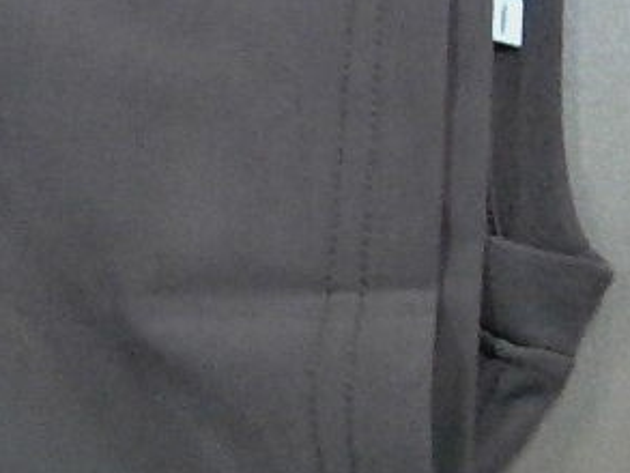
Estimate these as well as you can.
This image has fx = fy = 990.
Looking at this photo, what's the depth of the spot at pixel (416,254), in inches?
7.5 inches.

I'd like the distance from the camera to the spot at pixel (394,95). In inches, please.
7.8 inches.

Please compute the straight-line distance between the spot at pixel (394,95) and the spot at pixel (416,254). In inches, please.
1.3 inches.

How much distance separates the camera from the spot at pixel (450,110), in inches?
7.8 inches.

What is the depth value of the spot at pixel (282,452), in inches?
7.3 inches.

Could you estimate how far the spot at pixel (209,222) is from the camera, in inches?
7.6 inches.

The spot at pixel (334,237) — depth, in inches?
7.6 inches.

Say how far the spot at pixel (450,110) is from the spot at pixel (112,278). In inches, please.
2.9 inches.

